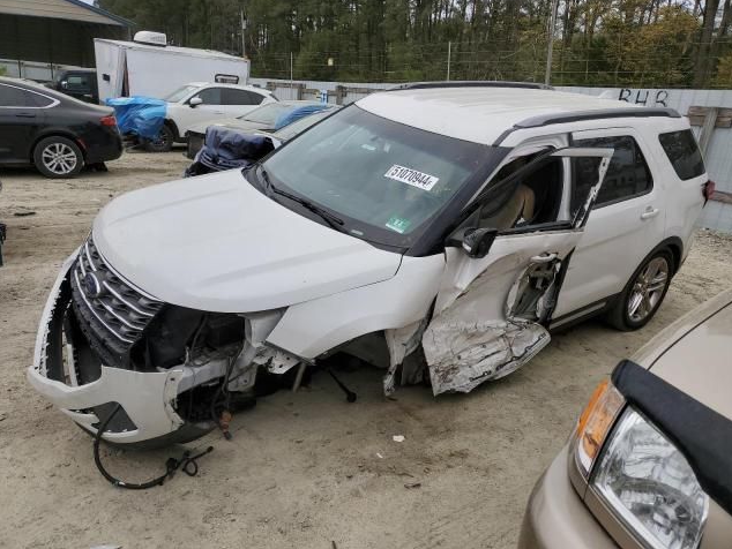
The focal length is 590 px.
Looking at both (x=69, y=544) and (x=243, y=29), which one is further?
(x=243, y=29)

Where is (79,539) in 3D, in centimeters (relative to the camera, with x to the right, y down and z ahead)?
(-116, 107, 237)

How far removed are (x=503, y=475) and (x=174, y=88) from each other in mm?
14872

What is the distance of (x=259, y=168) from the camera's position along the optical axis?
3.89 meters

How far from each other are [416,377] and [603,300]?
170 centimetres

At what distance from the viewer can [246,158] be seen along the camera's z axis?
6727 mm

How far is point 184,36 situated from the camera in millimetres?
65176

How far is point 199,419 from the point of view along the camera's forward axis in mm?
2743

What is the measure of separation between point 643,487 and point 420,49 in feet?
101

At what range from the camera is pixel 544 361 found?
13.6ft

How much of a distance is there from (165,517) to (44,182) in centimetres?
761

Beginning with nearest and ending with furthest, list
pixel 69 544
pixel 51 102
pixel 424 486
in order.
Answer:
1. pixel 69 544
2. pixel 424 486
3. pixel 51 102

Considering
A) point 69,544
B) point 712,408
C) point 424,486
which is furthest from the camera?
point 424,486

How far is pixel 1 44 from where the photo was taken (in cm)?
3370

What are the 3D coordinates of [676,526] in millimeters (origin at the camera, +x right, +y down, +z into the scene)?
(694, 565, 1311)

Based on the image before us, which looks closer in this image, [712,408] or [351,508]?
[712,408]

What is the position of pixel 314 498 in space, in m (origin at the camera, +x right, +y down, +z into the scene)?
(-0.23, 1.02, 2.65)

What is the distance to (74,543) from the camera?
92.4 inches

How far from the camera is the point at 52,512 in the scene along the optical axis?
2483 mm

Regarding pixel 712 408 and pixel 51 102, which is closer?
pixel 712 408

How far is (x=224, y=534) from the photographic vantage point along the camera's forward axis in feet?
7.98

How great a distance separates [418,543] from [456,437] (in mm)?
799

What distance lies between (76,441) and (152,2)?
70.3m
